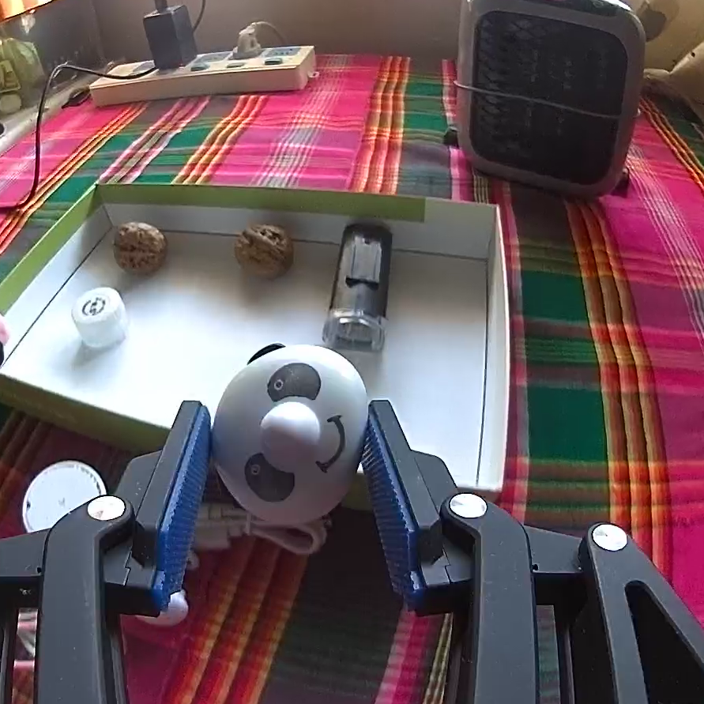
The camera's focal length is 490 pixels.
### In this image, which is closer: the shallow white box or the round white panda toy? Return JSON.
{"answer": "round white panda toy"}

### Planning a pinch grasp on the round white panda toy: how wide is it in centimetres? Return JSON.
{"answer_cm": 3.7}

### Quick one: depth of the small heater near (549, 77) in centimetres? Return JSON.
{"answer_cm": 23.0}

